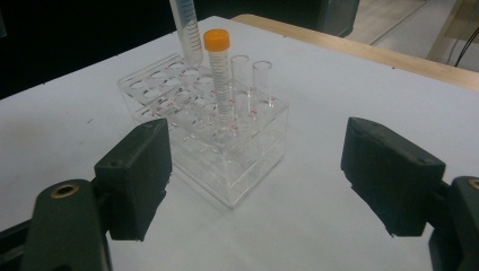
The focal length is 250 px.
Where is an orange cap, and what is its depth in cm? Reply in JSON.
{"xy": [217, 36], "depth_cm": 19.4}
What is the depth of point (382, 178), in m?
0.079
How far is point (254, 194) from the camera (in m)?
0.228
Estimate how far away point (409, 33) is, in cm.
207.8
